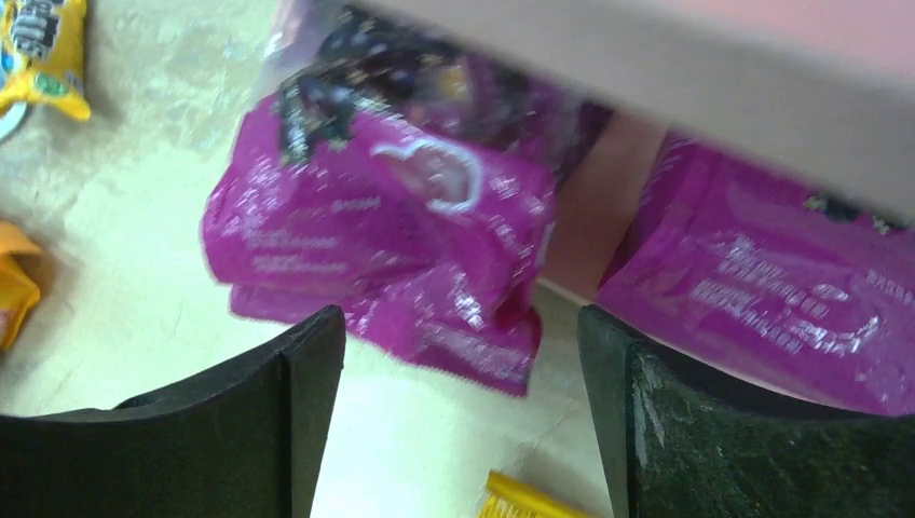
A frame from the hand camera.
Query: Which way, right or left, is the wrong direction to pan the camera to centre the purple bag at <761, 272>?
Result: left
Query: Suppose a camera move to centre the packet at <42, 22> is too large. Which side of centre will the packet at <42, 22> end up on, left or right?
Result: right
